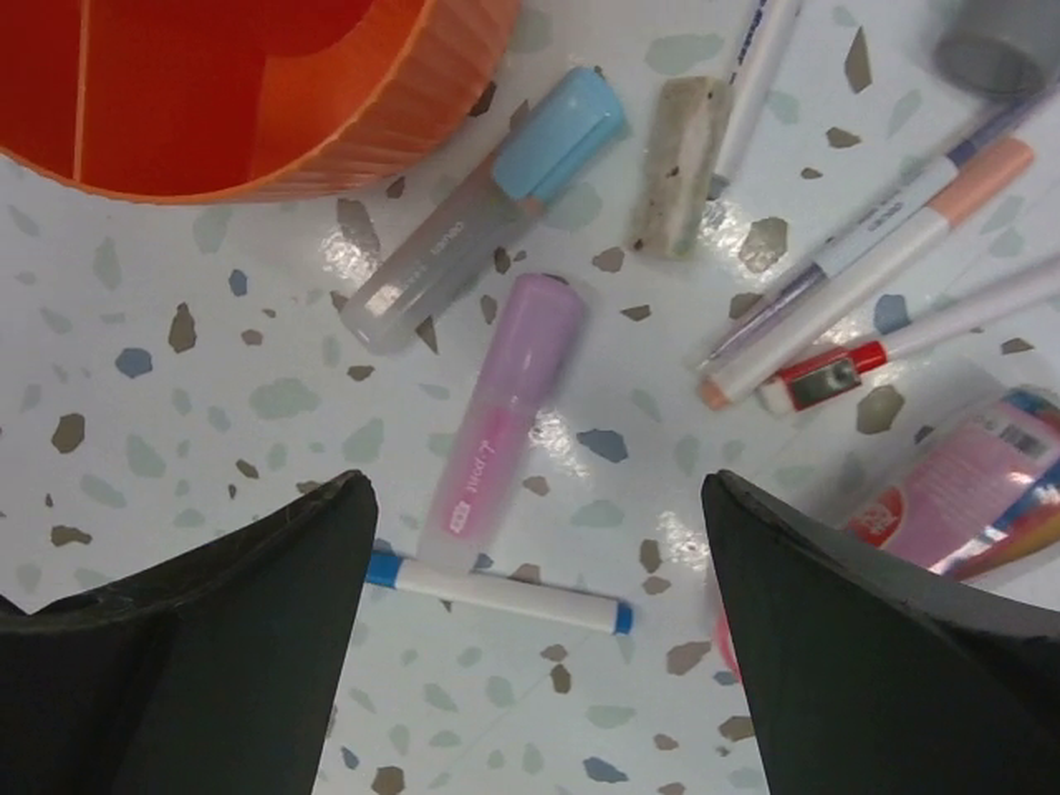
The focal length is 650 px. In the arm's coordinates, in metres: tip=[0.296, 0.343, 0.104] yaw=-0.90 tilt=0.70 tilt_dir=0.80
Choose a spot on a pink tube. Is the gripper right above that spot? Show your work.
Pink tube: at (961, 481)
Where the gripper would land: (568, 409)
Offset right in the image: about 0.121 m
Offset up in the image: about -0.013 m
Image right, in the arm's axes = (cos(yaw), sin(yaw)) = (cos(-0.90), sin(-0.90)) = (0.622, -0.783)
Image up, in the arm's axes = (-sin(yaw), cos(yaw)) = (0.783, 0.622)
Move = offset right * image right + offset up * image up = 0.121 * (0.622, -0.783) + (-0.013) * (0.783, 0.622) = (0.065, -0.103) m
Goal = tip + move = (0.296, 0.343) + (0.065, -0.103) = (0.361, 0.240) m
Distance to move = sqrt(0.065^2 + (-0.103)^2) = 0.122 m
Lined up (within 0.02 m)? 0.122 >= 0.02, so no
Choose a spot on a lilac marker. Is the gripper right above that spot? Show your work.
Lilac marker: at (505, 416)
Where the gripper would land: (568, 409)
Offset right in the image: about -0.021 m
Offset up in the image: about 0.000 m
Image right, in the arm's axes = (cos(yaw), sin(yaw)) = (cos(-0.90), sin(-0.90)) = (0.622, -0.783)
Image up, in the arm's axes = (-sin(yaw), cos(yaw)) = (0.783, 0.622)
Move = offset right * image right + offset up * image up = -0.021 * (0.622, -0.783) + 0.000 * (0.783, 0.622) = (-0.013, 0.016) m
Goal = tip + move = (0.296, 0.343) + (-0.013, 0.016) = (0.283, 0.359) m
Distance to move = sqrt((-0.013)^2 + 0.016^2) = 0.021 m
Lined up (within 0.02 m)? 0.021 >= 0.02, so no
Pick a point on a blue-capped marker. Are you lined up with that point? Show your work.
Blue-capped marker: at (482, 224)
Where the gripper would land: (568, 409)
Offset right in the image: about -0.027 m
Offset up in the image: about 0.065 m
Image right, in the arm's axes = (cos(yaw), sin(yaw)) = (cos(-0.90), sin(-0.90)) = (0.622, -0.783)
Image up, in the arm's axes = (-sin(yaw), cos(yaw)) = (0.783, 0.622)
Move = offset right * image right + offset up * image up = -0.027 * (0.622, -0.783) + 0.065 * (0.783, 0.622) = (0.034, 0.062) m
Goal = tip + move = (0.296, 0.343) + (0.034, 0.062) = (0.330, 0.405) m
Distance to move = sqrt(0.034^2 + 0.062^2) = 0.071 m
Lined up (within 0.02 m)? 0.071 >= 0.02, so no
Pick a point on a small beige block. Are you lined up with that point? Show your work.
Small beige block: at (678, 166)
Where the gripper would land: (568, 409)
Offset right in the image: about 0.035 m
Offset up in the image: about 0.081 m
Image right, in the arm's axes = (cos(yaw), sin(yaw)) = (cos(-0.90), sin(-0.90)) = (0.622, -0.783)
Image up, in the arm's axes = (-sin(yaw), cos(yaw)) = (0.783, 0.622)
Move = offset right * image right + offset up * image up = 0.035 * (0.622, -0.783) + 0.081 * (0.783, 0.622) = (0.085, 0.023) m
Goal = tip + move = (0.296, 0.343) + (0.085, 0.023) = (0.381, 0.366) m
Distance to move = sqrt(0.085^2 + 0.023^2) = 0.088 m
Lined up (within 0.02 m)? 0.088 >= 0.02, so no
